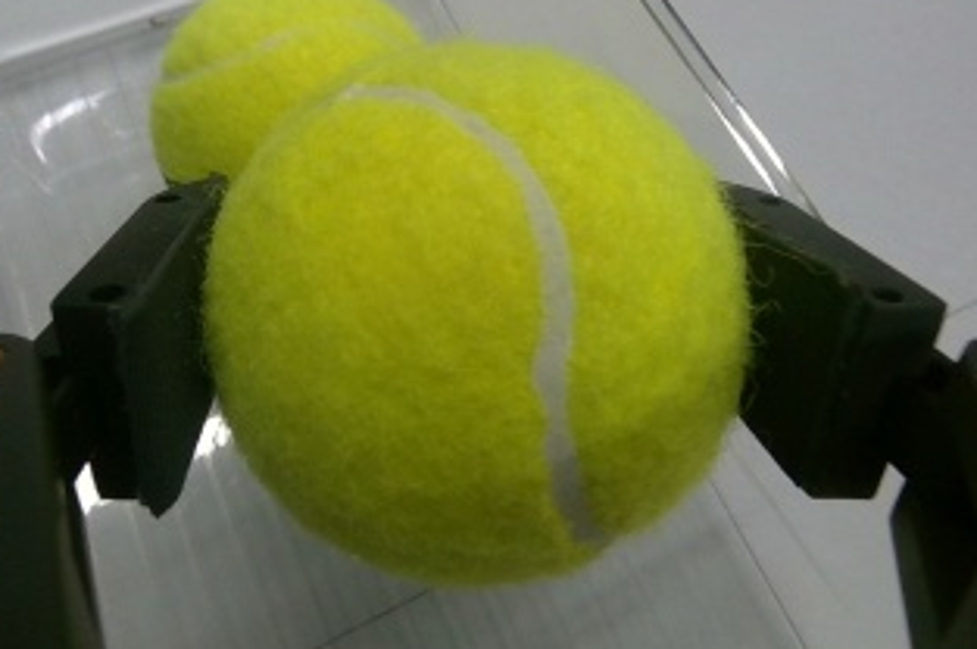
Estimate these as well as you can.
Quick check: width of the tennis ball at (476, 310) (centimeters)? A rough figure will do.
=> About 7 centimeters.
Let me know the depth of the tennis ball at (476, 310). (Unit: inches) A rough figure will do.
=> 3 inches, roughly.
